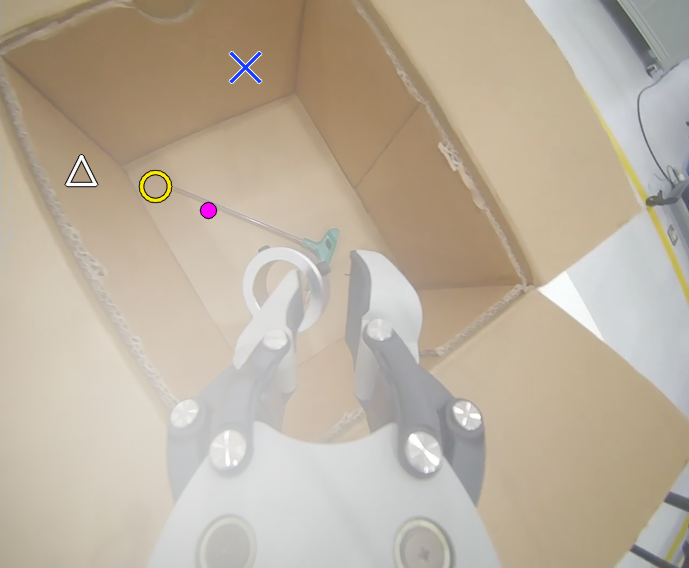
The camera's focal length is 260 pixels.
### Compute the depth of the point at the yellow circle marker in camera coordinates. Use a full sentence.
Seen from the camera, the point at the yellow circle marker lies at a depth of 26.6 centimeters.

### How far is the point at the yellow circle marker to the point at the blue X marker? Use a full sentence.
The 3D distance between the point at the yellow circle marker and the point at the blue X marker comes to 15.2 centimeters.

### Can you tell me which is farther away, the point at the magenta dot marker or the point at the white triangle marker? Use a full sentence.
Measured from the camera, the farther of the point at the magenta dot marker and the point at the white triangle marker is the point at the magenta dot marker.

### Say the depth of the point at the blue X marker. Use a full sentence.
The range from the camera to the point at the blue X marker is 23.9 centimeters.

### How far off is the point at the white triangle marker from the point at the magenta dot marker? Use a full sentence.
The point at the white triangle marker lies at a distance from the point at the magenta dot marker of about 11.4 centimeters.

